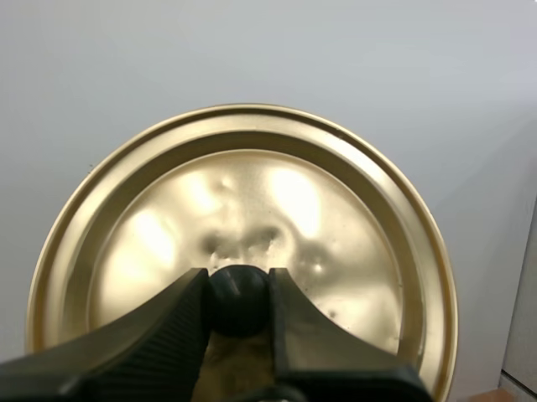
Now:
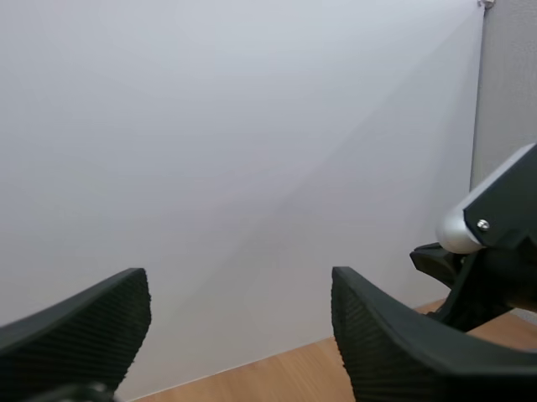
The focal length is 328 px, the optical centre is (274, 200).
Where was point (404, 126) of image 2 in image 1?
[459, 220]
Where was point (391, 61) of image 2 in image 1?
[455, 155]
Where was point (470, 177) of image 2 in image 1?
[522, 268]
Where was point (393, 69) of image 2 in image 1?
[455, 163]
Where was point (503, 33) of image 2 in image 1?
out of view
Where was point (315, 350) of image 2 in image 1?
out of view
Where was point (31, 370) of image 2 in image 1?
on the gripper
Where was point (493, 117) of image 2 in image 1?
out of view
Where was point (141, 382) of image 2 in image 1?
out of view
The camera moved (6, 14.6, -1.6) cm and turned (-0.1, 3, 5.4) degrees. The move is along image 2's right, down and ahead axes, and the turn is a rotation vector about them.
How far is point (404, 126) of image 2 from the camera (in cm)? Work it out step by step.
Same point in image 1: (459, 220)
Lens distortion: small
With the camera's turn undone = (459, 220) rotated by (0.1, -3, -5.4) degrees = (438, 203)
Parallax in y = 203 - 126 = 77 px
Pixels from centre = 203 - 200 = 3 px
Depth = (focal length × move down - pixels from centre × move ahead) / parallax = (328 × 14.6 - 3 × (-1.6)) / 77 = (4788.8 - (-4.8)) / 77 = 4793.6 / 77 = 62.3 cm
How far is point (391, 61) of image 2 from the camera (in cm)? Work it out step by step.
Same point in image 1: (455, 155)
Lens distortion: small
With the camera's turn undone = (455, 155) rotated by (0.1, -3, -5.4) degrees = (428, 140)
Parallax in y = 140 - 61 = 79 px
Pixels from centre = 140 - 200 = -60 px
Depth = (focal length × move down - pixels from centre × move ahead) / parallax = (328 × 14.6 - (-60) × (-1.6)) / 79 = (4788.8 - 96) / 79 = 4692.8 / 79 = 59.4 cm
